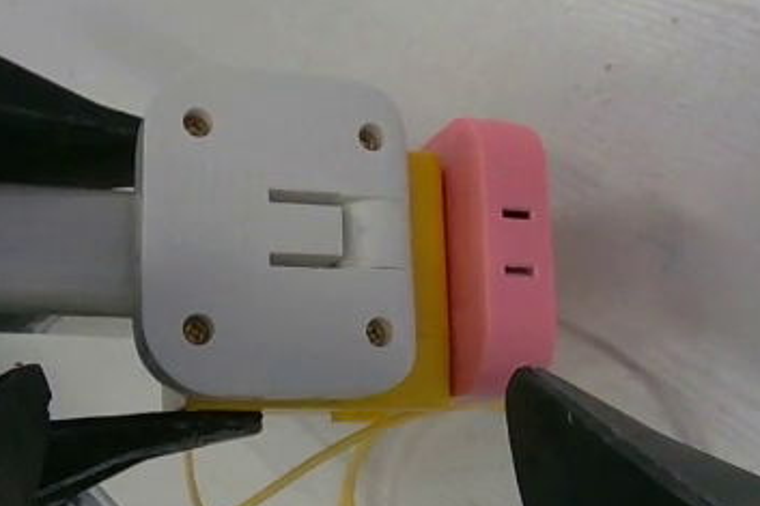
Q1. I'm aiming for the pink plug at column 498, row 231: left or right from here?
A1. right

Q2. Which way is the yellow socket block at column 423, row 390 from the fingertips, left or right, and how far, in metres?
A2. right 0.031

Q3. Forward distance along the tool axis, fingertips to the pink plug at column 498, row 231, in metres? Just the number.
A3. 0.043

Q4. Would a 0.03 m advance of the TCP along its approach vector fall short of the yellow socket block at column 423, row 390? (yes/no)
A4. no

